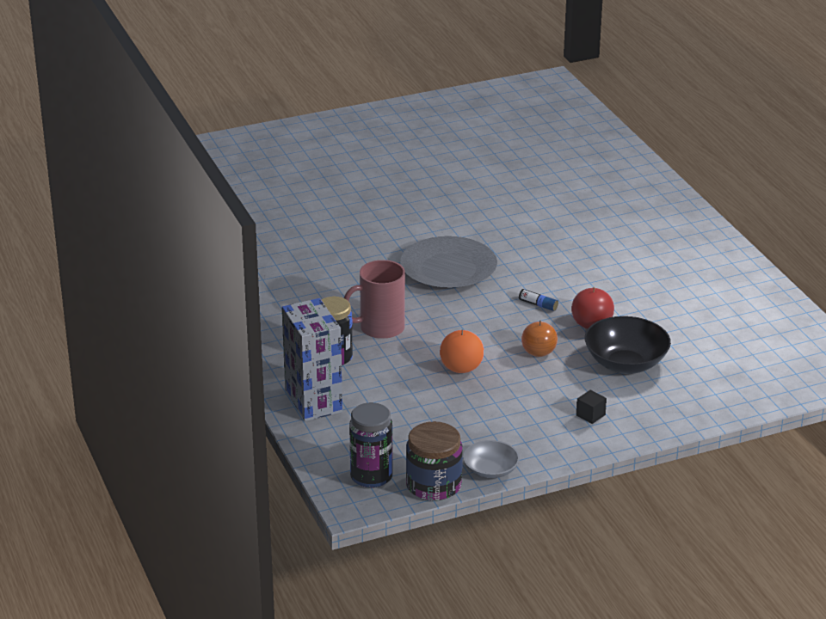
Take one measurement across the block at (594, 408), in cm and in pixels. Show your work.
Physical size ~ 5.5 cm
Endpoints: (576, 399), (605, 413)
Size in pixels = sqrt((605 - 576)**2 + (413 - 399)**2) = 32 px
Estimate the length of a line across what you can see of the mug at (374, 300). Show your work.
Physical size ~ 13.4 cm
Endpoints: (374, 260), (374, 337)
Size in pixels = 337 - 260 = 77 px
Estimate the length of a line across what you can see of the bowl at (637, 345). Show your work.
Physical size ~ 14.2 cm
Endpoints: (586, 345), (669, 345)
Size in pixels = 669 - 586 = 83 px
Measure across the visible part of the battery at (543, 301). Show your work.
Physical size ~ 7.2 cm
Endpoints: (520, 293), (557, 306)
Size in pixels = sqrt((557 - 520)**2 + (306 - 293)**2) = 39 px
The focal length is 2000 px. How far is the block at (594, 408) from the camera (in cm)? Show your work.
Distance from the camera = focal length * physical size / size in pixels = 2000 * 5.5 / 32 = 343.8 cm
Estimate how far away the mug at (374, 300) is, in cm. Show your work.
Distance from the camera = focal length * physical size / size in pixels = 2000 * 13.4 / 77 = 348.1 cm
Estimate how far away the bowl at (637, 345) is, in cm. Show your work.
Distance from the camera = focal length * physical size / size in pixels = 2000 * 14.2 / 83 = 342.2 cm
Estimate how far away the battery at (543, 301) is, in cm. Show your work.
Distance from the camera = focal length * physical size / size in pixels = 2000 * 7.2 / 39 = 369.2 cm
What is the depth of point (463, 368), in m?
3.370
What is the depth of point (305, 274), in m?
3.661
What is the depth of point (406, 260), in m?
3.671
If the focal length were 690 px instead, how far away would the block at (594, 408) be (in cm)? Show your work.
Distance from the camera = focal length * physical size / size in pixels = 690 * 5.5 / 32 = 118.6 cm
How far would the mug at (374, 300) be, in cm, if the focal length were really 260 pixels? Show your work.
Distance from the camera = focal length * physical size / size in pixels = 260 * 13.4 / 77 = 45.2 cm
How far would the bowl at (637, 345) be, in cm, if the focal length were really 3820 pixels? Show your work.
Distance from the camera = focal length * physical size / size in pixels = 3820 * 14.2 / 83 = 653.5 cm
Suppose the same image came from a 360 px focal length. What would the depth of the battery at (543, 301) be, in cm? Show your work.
Distance from the camera = focal length * physical size / size in pixels = 360 * 7.2 / 39 = 66.5 cm
